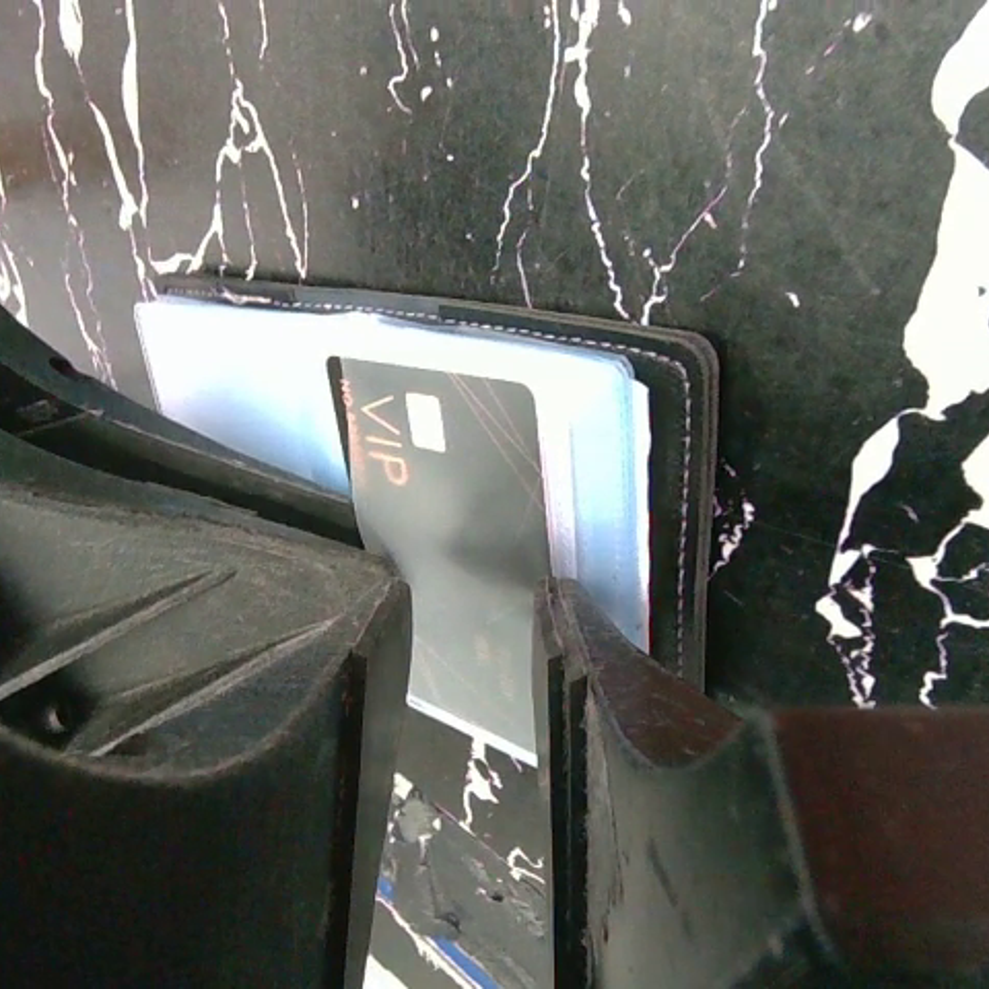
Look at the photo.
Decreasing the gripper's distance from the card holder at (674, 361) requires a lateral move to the right.
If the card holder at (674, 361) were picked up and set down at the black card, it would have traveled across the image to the left.
